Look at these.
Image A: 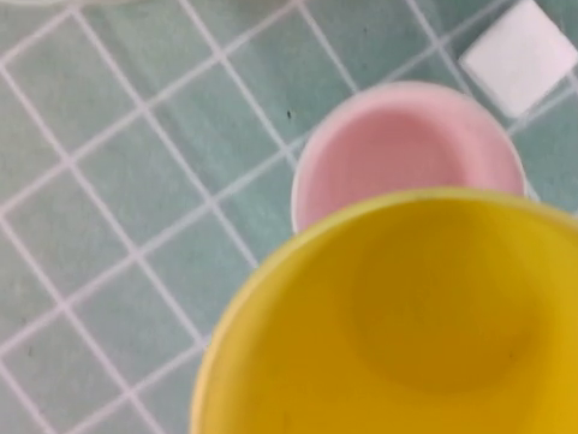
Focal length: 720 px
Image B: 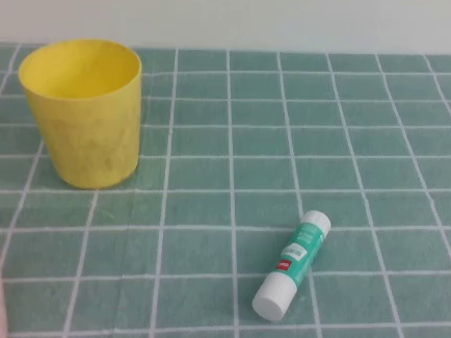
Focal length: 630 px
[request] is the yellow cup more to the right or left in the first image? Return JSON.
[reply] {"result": "right"}
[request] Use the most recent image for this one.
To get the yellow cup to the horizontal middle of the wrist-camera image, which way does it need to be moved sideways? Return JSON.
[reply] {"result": "right"}
